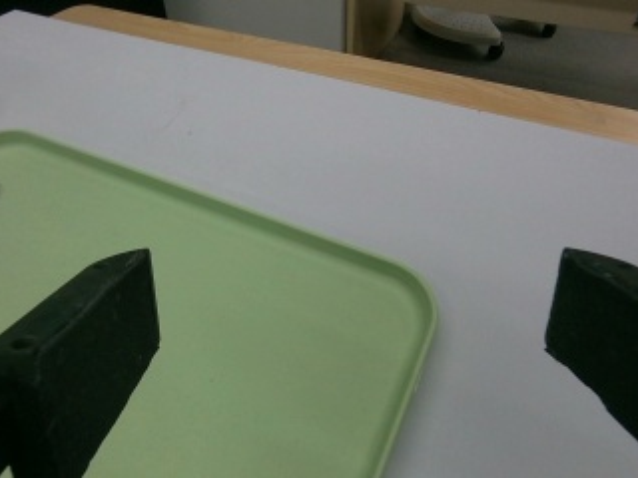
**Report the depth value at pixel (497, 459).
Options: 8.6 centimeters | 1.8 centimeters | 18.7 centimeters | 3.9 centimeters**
18.7 centimeters

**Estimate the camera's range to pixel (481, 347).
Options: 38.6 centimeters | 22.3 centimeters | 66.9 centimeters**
22.3 centimeters

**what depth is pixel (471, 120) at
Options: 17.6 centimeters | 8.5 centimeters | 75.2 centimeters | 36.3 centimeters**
36.3 centimeters

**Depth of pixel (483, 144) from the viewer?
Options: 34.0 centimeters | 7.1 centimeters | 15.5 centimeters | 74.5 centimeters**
34.0 centimeters

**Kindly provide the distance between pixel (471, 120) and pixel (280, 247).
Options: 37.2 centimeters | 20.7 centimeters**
20.7 centimeters

